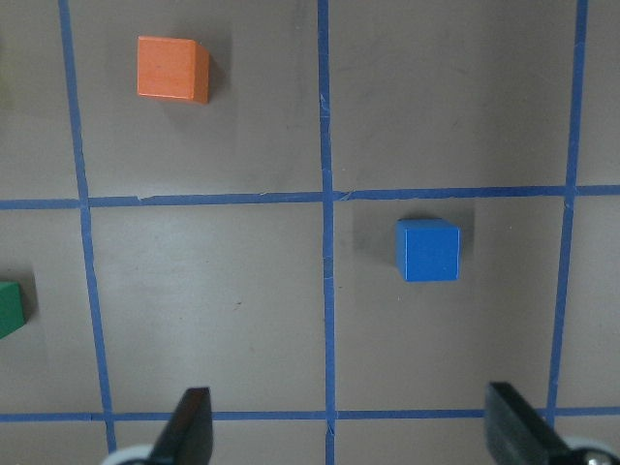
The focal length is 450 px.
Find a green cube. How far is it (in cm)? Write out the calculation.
Position in the image: (12, 314)
Edge pixels: (12, 282), (12, 331)
Apparent size = 331 - 282 = 49 px
Physical size ≈ 5.1 cm
Distance = focal length * physical size / apparent size = 450 * 5.1 / 49 = 46.8 cm
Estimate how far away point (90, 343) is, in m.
0.48
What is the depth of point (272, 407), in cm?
48.9
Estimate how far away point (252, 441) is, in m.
0.50
